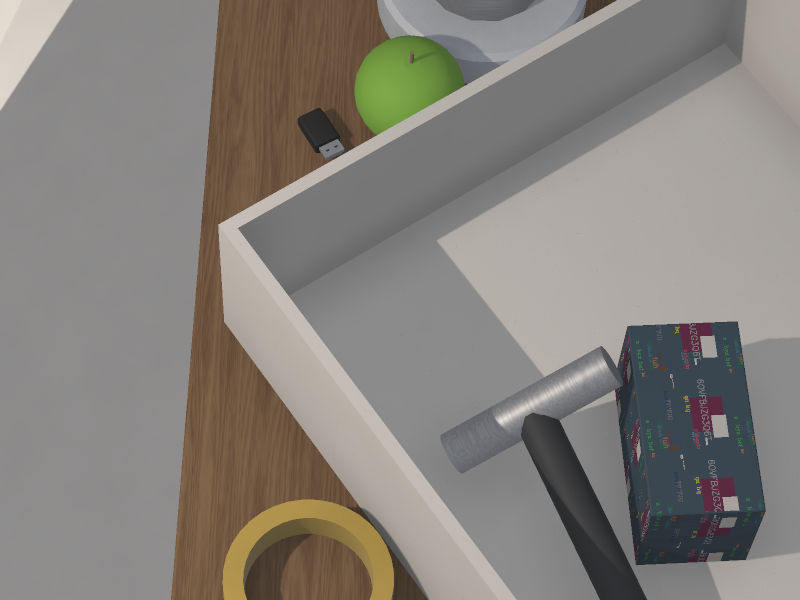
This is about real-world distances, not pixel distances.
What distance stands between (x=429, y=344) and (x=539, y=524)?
137mm

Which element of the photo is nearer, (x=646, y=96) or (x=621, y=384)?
(x=621, y=384)

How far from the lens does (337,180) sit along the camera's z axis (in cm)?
144.5

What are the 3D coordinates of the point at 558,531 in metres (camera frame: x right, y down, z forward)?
(0.095, 0.139, 1.458)

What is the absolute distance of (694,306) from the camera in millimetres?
1535

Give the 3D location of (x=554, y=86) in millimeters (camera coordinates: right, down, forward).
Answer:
(97, -134, 1524)

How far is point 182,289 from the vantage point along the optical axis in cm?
234.9

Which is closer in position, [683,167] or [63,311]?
[683,167]

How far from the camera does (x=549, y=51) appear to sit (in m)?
1.482

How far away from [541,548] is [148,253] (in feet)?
3.250

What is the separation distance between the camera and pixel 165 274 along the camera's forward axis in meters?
2.356

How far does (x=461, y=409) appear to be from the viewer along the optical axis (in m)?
1.495

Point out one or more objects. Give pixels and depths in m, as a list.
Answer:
- box (688,443): 1.407 m
- hammer (556,461): 1.418 m

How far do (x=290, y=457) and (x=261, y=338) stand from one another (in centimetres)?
7.6

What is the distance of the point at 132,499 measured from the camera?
224.2 cm

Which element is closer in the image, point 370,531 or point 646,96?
point 370,531

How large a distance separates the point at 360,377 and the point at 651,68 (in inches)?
11.35

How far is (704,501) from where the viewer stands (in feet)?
4.558
